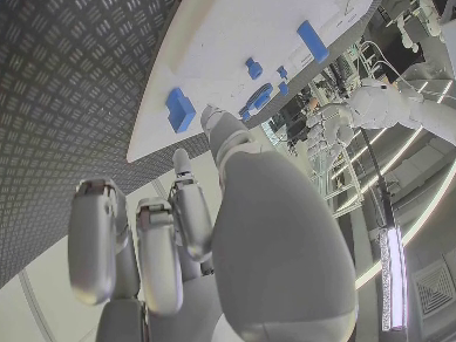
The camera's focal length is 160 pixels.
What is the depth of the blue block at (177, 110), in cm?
12.9
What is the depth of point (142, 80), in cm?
9.6
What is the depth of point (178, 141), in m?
0.23
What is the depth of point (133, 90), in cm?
9.7
